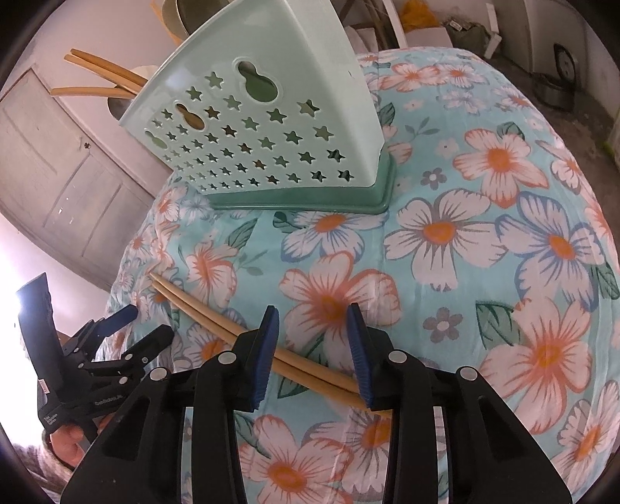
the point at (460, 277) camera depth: 10.2 cm.
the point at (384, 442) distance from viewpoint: 7.9 cm.
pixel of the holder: (271, 128)
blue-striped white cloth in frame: No.
